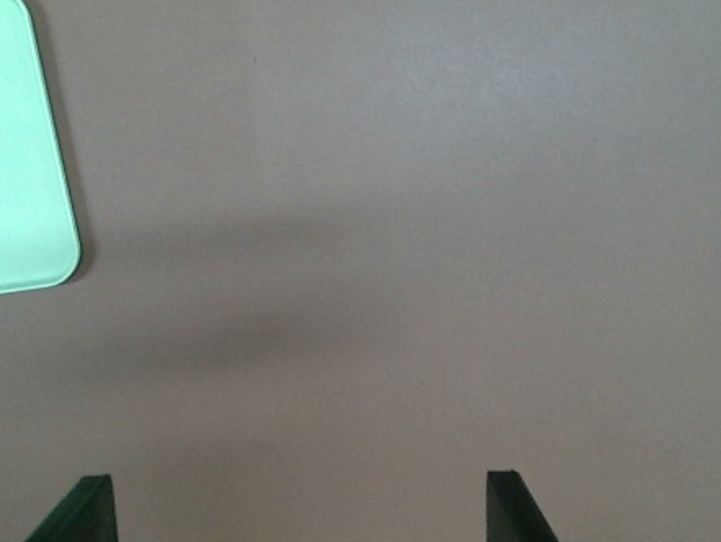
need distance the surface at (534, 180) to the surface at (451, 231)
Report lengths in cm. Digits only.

8

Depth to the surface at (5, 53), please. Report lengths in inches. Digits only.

21

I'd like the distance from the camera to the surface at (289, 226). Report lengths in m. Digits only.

0.56

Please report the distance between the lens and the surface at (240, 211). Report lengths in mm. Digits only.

560

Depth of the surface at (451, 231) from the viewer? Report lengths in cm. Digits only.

56

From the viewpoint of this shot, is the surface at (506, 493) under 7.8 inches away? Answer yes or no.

yes

